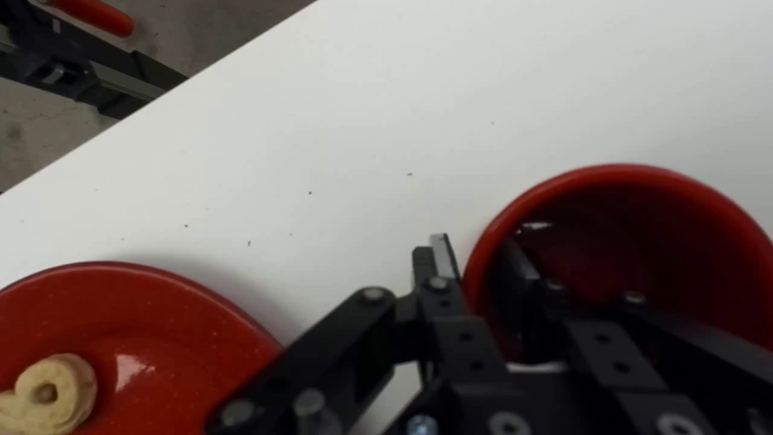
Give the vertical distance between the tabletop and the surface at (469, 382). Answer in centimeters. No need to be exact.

14

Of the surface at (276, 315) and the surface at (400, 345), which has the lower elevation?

surface at (276, 315)

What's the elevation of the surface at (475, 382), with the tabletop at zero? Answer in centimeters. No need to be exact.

14

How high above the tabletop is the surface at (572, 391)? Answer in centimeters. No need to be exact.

13

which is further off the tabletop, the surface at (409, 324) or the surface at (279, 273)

surface at (409, 324)

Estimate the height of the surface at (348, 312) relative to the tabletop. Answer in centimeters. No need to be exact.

11

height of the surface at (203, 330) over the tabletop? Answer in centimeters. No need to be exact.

2

